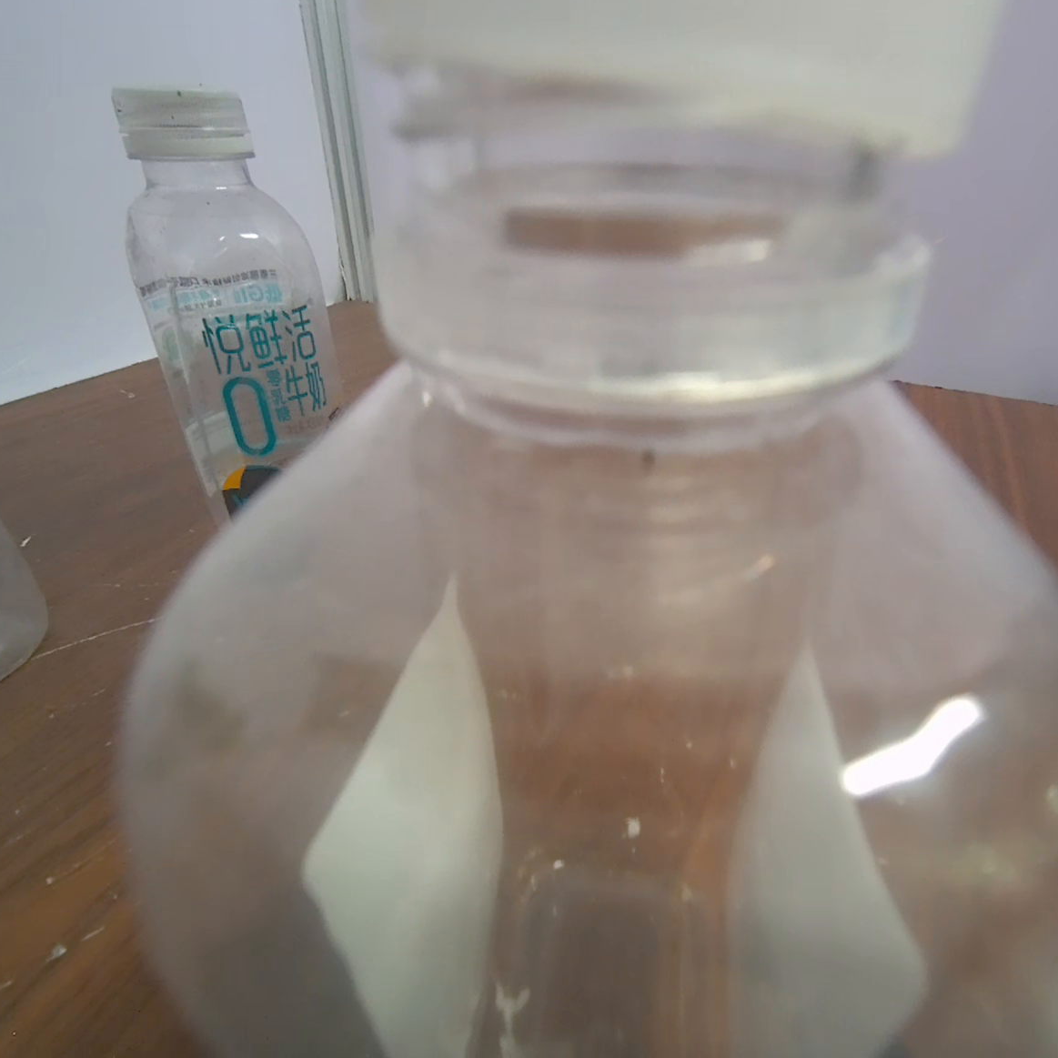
the cap at pixel (178, 123) distance from viewpoint = 20 cm
depth of the bottle at pixel (226, 278) = 22 cm
the bottle at pixel (226, 278) width, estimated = 6 cm
Euclidean distance the cap at pixel (178, 123) to the bottle at pixel (226, 278) = 4 cm
